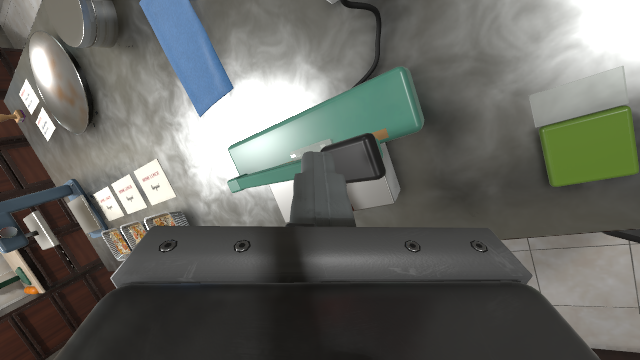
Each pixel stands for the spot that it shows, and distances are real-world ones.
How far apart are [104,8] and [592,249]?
175.1 cm

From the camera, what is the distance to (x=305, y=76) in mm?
380

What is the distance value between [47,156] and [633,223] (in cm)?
158.0

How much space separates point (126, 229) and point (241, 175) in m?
0.646

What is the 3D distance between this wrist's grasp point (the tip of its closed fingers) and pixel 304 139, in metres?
0.200

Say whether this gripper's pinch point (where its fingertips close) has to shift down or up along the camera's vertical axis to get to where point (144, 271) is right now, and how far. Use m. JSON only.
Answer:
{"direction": "down", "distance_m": 0.034}

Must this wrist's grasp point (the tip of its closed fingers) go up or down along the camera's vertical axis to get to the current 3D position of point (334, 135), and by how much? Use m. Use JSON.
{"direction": "up", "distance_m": 0.051}

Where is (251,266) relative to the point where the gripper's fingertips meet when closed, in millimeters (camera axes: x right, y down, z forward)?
(-16, 33, -100)

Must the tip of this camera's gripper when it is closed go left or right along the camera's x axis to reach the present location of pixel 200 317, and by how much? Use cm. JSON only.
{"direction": "left", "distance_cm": 2.4}

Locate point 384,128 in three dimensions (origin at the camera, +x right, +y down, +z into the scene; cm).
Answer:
(8.1, -6.4, 30.1)

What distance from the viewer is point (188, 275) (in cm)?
6.1

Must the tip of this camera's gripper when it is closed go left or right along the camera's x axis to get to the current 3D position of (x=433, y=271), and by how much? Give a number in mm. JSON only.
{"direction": "right", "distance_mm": 32}

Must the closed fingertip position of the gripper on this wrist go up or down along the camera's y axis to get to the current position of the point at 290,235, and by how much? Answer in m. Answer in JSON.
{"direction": "down", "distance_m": 0.027}

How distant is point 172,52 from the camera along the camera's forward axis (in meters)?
0.480

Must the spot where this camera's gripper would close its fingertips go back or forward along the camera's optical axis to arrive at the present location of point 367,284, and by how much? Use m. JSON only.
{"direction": "back", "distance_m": 0.103}

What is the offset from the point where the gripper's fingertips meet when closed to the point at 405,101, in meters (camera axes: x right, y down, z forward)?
(0.102, -0.081, 0.117)

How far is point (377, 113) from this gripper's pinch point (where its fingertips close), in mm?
170

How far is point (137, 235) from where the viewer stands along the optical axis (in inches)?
30.42

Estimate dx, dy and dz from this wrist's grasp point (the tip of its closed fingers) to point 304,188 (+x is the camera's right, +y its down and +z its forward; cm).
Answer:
(-0.6, 1.5, -4.4)

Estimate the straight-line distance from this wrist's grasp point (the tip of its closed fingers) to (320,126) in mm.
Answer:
186
